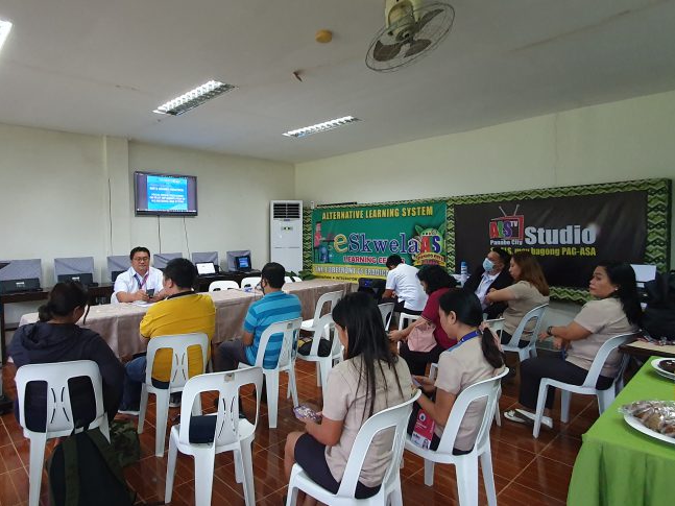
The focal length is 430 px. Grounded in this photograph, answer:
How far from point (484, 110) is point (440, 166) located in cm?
137

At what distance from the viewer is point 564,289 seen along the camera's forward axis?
5.42m

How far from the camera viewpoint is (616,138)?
516 centimetres

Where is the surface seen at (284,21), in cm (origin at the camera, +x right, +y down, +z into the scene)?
(-37, -154, 283)

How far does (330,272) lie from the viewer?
7.86 meters

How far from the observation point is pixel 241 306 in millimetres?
4130

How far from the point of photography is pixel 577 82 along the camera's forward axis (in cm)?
442

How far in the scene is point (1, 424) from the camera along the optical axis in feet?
9.55

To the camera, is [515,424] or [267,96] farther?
[267,96]

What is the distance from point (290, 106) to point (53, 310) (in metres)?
3.51

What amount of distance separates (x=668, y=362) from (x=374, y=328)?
60.5 inches

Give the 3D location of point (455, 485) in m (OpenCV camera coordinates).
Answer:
(0.64, 1.31, 2.51)

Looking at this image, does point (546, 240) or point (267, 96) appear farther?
point (546, 240)

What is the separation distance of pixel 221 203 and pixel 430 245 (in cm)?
351

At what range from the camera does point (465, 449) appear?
6.69ft

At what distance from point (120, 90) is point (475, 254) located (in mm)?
4770

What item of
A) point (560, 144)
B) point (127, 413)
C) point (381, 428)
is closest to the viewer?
point (381, 428)

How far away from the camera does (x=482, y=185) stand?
612cm

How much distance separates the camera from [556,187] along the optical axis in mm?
5541

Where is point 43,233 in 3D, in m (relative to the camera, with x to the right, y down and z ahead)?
(-3.87, -0.26, 5.15)

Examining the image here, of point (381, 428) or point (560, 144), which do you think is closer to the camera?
point (381, 428)

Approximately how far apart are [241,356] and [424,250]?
404 centimetres

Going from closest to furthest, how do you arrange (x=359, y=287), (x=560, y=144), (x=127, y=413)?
(x=127, y=413), (x=560, y=144), (x=359, y=287)
